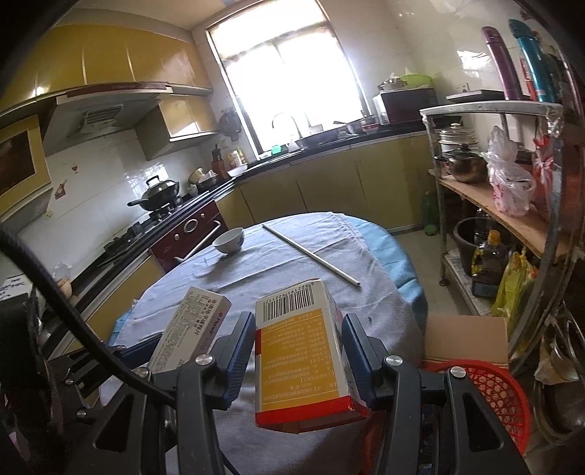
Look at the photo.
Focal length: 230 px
Q1. depth from camera for the chopstick located at (311, 254)
In m, please. Answer in JSON.
A1. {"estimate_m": 0.54}

Q2. Need depth of the spot at pixel (269, 177) from the camera. In m, please. Answer in JSON.
A2. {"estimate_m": 1.53}

Q3. Which of the spot at pixel (481, 201) and the spot at pixel (460, 267) is the camera farther from? Answer in JSON.
A3. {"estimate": "spot at pixel (460, 267)"}

Q4. What's the spatial distance between the chopstick located at (311, 254) and the spot at pixel (460, 267) (m)? Answer in JSON.
A4. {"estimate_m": 0.76}

Q5. the spot at pixel (216, 178) further than 1 m from cam
Answer in JSON.
A5. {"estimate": true}

Q6. Say the depth of the spot at pixel (268, 200). In m, please. Answer in JSON.
A6. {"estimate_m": 1.62}

